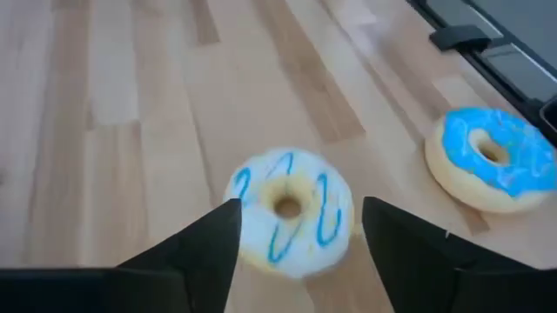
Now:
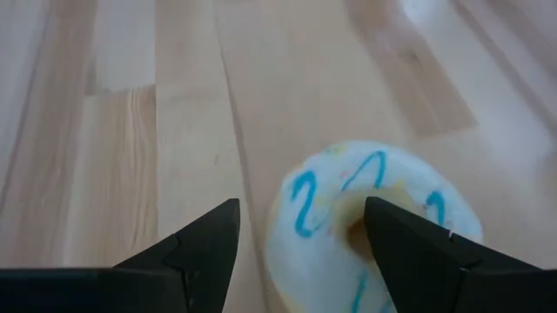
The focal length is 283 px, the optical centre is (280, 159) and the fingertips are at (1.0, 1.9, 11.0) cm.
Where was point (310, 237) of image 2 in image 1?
[247, 207]
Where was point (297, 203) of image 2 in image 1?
[238, 188]
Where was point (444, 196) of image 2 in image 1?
[327, 176]
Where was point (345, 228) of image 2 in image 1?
[271, 201]
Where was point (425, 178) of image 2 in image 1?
[316, 166]
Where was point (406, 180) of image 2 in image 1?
[305, 168]
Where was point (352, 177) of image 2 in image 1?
[273, 169]
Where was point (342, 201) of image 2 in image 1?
[267, 184]
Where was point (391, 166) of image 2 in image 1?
[296, 160]
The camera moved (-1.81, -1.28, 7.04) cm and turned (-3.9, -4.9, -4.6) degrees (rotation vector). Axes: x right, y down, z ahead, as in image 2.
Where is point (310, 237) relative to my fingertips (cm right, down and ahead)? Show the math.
Same point in image 1: (247, 207)
Lens distortion: small
Without the rotation = (247, 207) rotated by (3.9, 4.9, 4.6) degrees = (269, 185)
Shift in y = 185 − 237 = -52 px
Pixels from centre = 185 − 159 = 26 px
Depth = (focal length × move down − pixels from centre × move ahead) ÷ shift = (283 × (-1.28) − 26 × 7.04) ÷ (-52) = (-362.24 − 183.04) ÷ (-52) = -545.28 ÷ (-52) = 10.5 cm
Right of the camera = (x − centre x) × depth ÷ focal length = (310 − 280) × 10.5 ÷ 283 = 1.1 cm
Down from the camera = (y − centre y) × depth ÷ focal length = (237 − 159) × 10.5 ÷ 283 = 2.9 cm
Offset = (right, down, depth) − fingertips = (1.1, 2.9, 10.5) − (1.0, 1.9, 11.0) = (0.1, 1.0, -0.5) cm
Between the fingers? yes
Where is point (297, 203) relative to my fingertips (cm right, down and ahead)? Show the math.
Same point in image 1: (238, 188)
Lens distortion: small
Without the rotation = (238, 188) rotated by (3.9, 4.9, 4.6) degrees = (261, 166)
Shift in y = 166 − 203 = -37 px
Pixels from centre = 166 − 159 = 7 px
Depth = (focal length × move down − pixels from centre × move ahead) ÷ shift = (283 × (-1.28) − 7 × 7.04) ÷ (-37) = (-362.24 − 49.28) ÷ (-37) = -411.52 ÷ (-37) = 11.1 cm
Right of the camera = (x − centre x) × depth ÷ focal length = (297 − 280) × 11.1 ÷ 283 = 0.7 cm
Down from the camera = (y − centre y) × depth ÷ focal length = (203 − 159) × 11.1 ÷ 283 = 1.7 cm
Offset = (right, down, depth) − fingertips = (0.7, 1.7, 11.1) − (1.0, 1.9, 11.0) = (-0.3, -0.2, 0.1) cm
Between the fingers? yes
